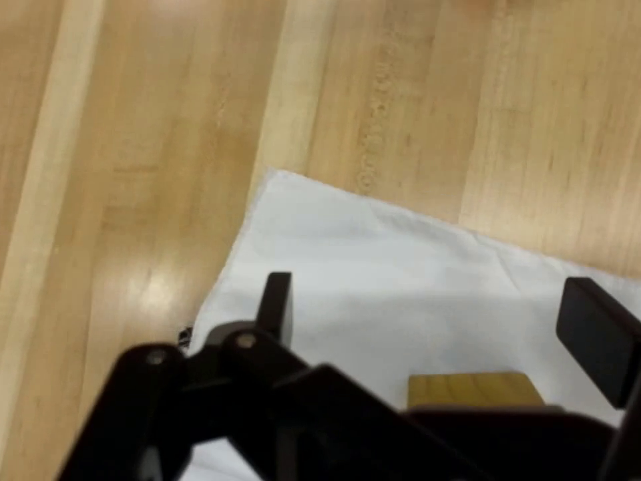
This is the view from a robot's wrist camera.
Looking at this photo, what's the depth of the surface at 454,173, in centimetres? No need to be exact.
23 cm or so.
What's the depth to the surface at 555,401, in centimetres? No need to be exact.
It's roughly 21 cm from the lens.
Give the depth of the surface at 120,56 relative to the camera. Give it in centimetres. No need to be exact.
Its depth is about 28 cm.
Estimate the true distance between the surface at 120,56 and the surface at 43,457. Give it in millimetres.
Straight line: 224 mm.
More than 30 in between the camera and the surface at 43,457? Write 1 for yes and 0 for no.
0
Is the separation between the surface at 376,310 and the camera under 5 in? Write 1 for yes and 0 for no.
0
